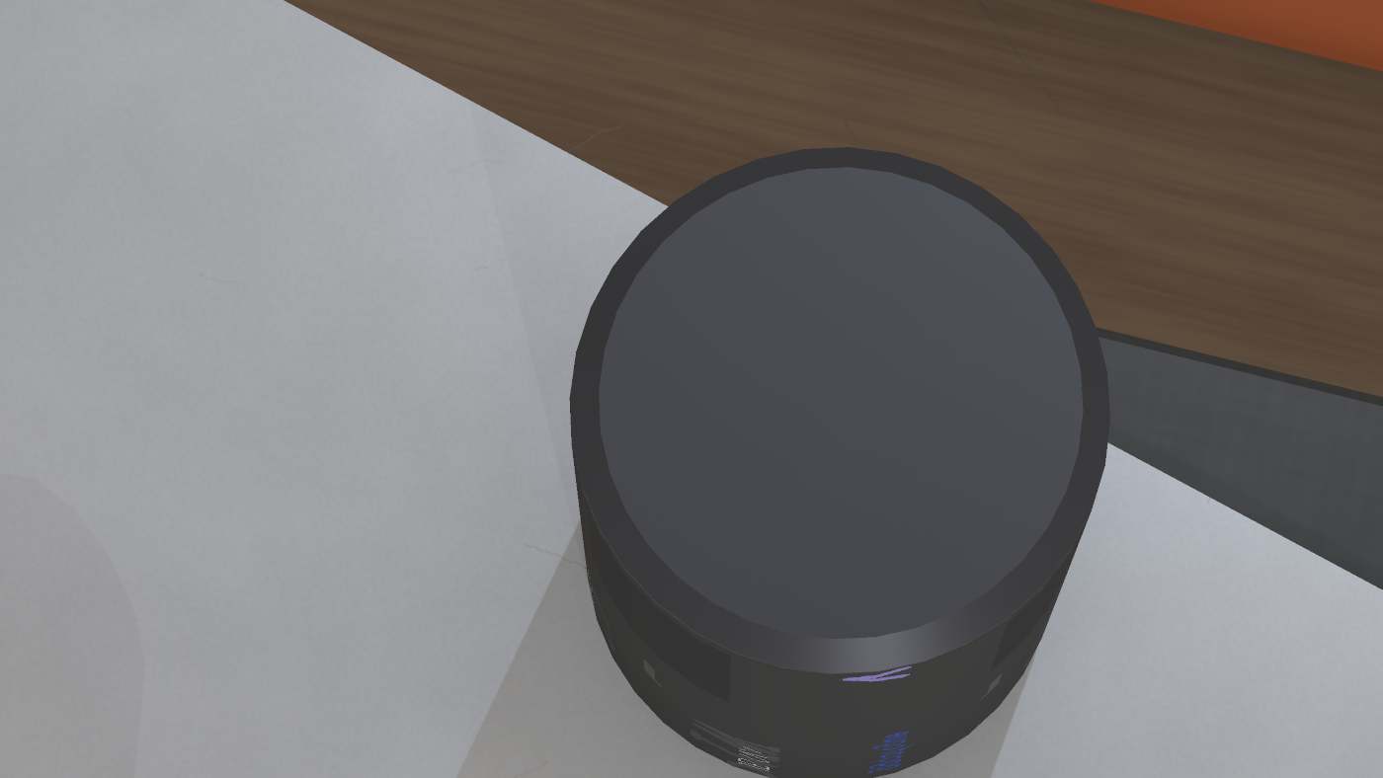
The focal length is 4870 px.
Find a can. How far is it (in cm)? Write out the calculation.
Pixel: (834, 459)
Opposite edges: (574, 462), (1104, 462)
Apparent size = 1104 - 574 = 530 px
Physical size ~ 7.2 cm
Depth = focal length * physical size / apparent size = 4870 * 7.2 / 530 = 66.2 cm
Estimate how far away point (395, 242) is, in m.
0.78
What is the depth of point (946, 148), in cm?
163.4
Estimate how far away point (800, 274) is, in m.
0.67
